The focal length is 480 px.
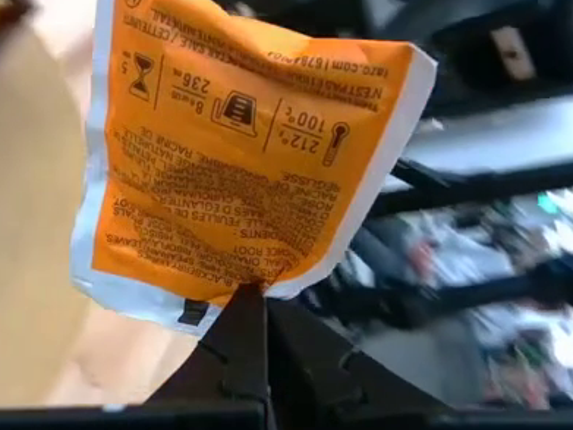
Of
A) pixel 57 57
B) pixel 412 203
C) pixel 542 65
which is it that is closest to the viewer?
pixel 542 65

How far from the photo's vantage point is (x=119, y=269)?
10.4cm

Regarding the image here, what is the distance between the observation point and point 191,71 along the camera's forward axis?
83mm

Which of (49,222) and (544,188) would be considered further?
(544,188)

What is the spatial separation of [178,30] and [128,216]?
0.133 feet

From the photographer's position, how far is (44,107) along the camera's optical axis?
353 mm

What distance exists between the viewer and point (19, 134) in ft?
1.080

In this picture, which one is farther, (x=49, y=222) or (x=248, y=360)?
(x=49, y=222)

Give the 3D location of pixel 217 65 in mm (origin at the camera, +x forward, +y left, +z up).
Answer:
(82, 12, 26)

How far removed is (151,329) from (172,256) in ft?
1.180

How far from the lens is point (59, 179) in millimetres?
358

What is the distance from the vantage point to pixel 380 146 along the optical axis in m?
0.088

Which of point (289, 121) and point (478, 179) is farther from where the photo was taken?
point (478, 179)

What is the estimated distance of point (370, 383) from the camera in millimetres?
66

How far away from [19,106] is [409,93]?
0.336 m

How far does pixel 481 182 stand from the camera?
2.205 ft

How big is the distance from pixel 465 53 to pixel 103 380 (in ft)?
1.127

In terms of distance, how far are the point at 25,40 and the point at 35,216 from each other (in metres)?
0.137

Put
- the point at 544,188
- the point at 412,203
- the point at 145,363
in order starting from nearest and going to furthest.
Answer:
the point at 145,363 → the point at 544,188 → the point at 412,203

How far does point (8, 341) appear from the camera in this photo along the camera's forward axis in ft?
0.977

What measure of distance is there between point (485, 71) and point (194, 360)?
0.230 meters

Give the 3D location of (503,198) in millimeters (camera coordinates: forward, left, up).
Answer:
(671, -285, 21)

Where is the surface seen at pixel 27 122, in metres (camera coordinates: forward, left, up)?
(0.337, 0.196, 0.070)
